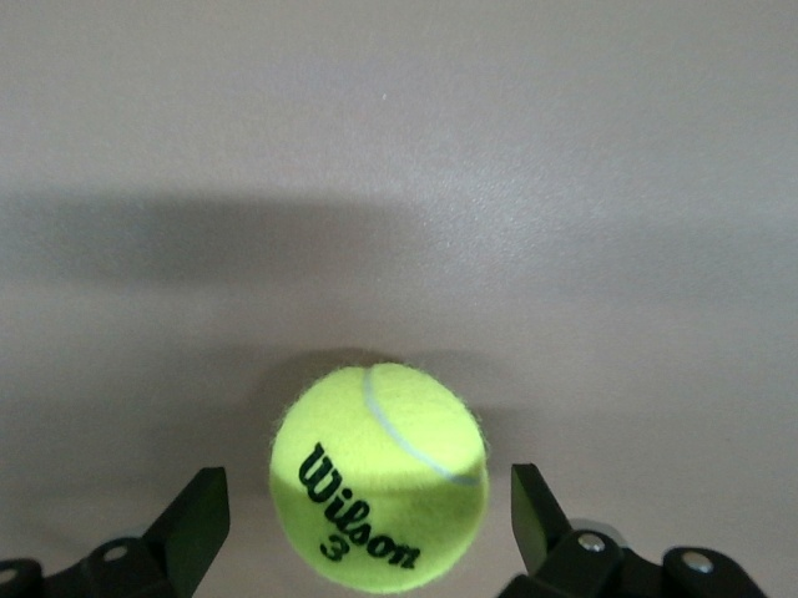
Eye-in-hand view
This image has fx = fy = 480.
For the tool to point directly at the tennis ball located at (378, 474), does it move up or down in the camera picture? Answer in a sentence. Answer: For the fingers to point right at the tennis ball located at (378, 474), the wrist-cam view says move up.
